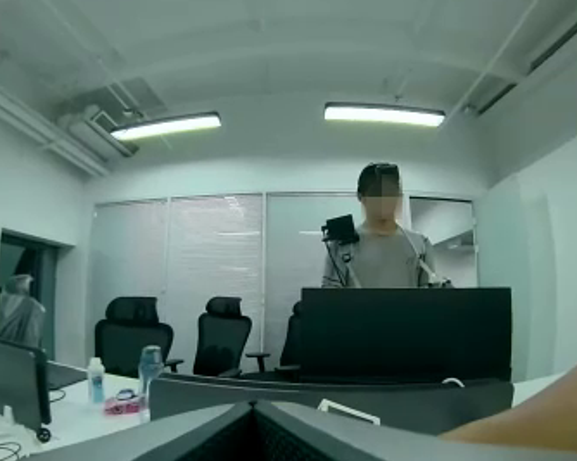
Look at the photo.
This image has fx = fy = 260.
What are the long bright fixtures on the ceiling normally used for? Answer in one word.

Lighting

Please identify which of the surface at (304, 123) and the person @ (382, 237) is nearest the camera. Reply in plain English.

Looks like the person @ (382, 237).

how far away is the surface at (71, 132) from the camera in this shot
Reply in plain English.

2.41 m from the camera.

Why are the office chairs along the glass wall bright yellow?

They aren't yellow; they're black.

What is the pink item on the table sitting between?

The pink item is between two bottles on the white table.

